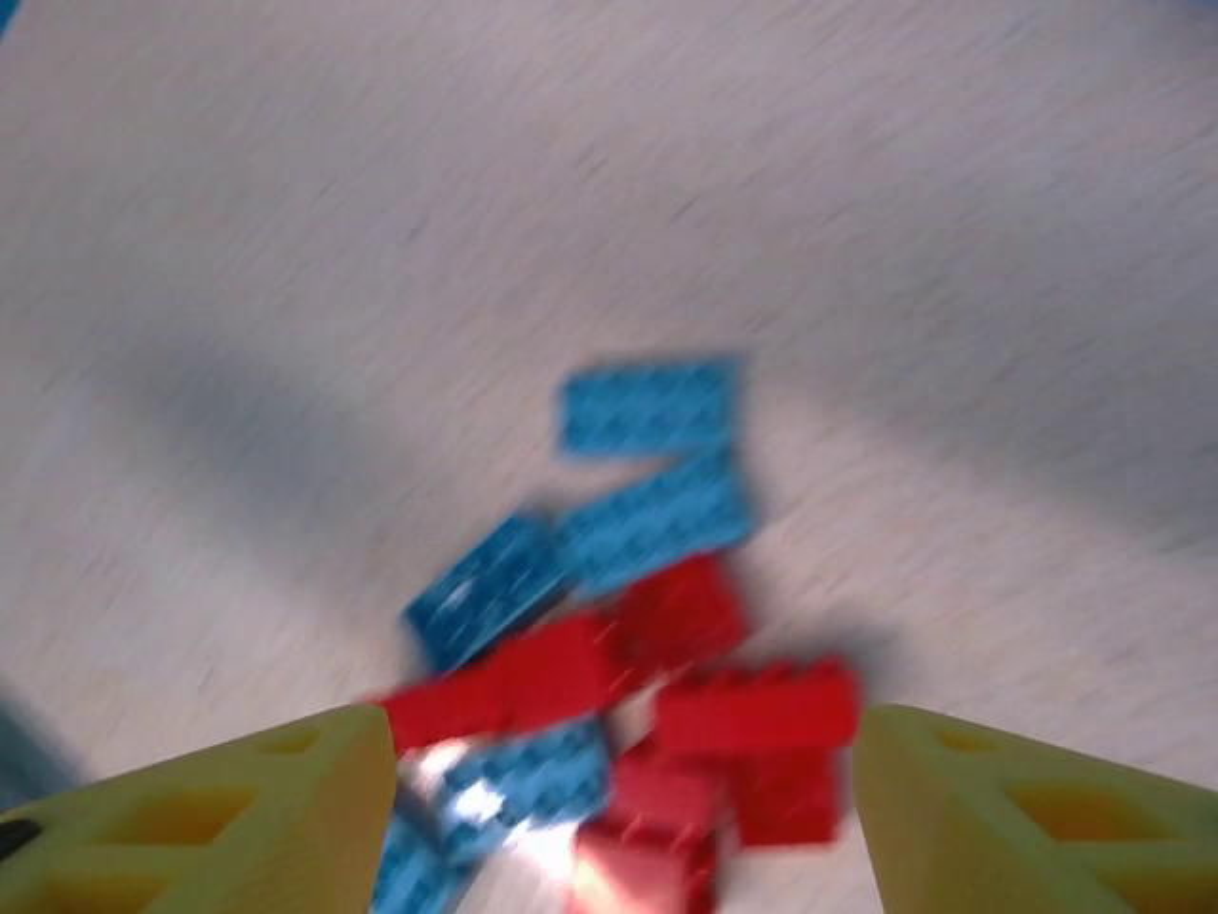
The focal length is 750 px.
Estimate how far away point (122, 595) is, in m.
0.36
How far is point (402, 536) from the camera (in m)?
0.31
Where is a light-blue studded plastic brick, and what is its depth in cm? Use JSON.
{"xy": [509, 579], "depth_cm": 27.0}
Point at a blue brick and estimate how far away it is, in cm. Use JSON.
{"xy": [691, 509], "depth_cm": 25.5}
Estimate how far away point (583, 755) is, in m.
0.25
